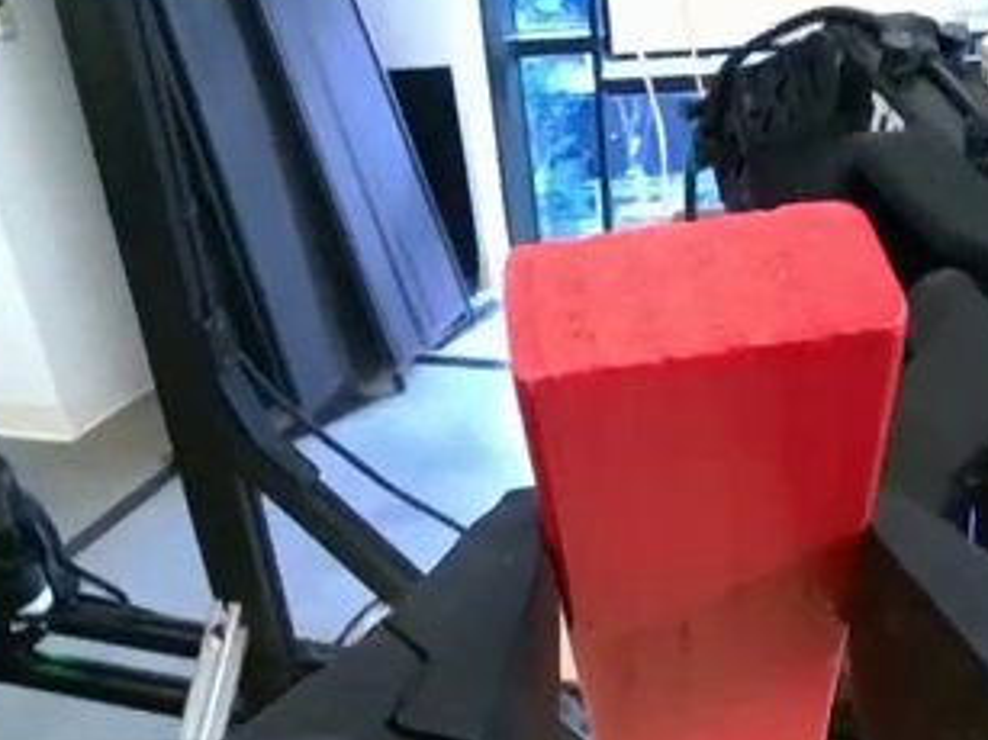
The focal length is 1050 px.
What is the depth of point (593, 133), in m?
3.385
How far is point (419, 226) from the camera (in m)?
3.398
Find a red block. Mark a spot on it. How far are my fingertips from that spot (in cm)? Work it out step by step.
Where the fingertips would meet: pixel (691, 528), depth ≈ 10.9 cm
Red block: pixel (709, 333), depth ≈ 7.8 cm
Ahead = object depth - fingertip depth = 7.8 - 10.9 = -3.1 cm
Right of the fingertips ≈ -0.2 cm
Down from the fingertips ≈ -2.0 cm
Total distance = sqrt(ahead^2 + right^2 + down^2) = sqrt((-3.1)^2 + (-0.2)^2 + (-2.0)^2) = 3.7 cm
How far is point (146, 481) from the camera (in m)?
2.840
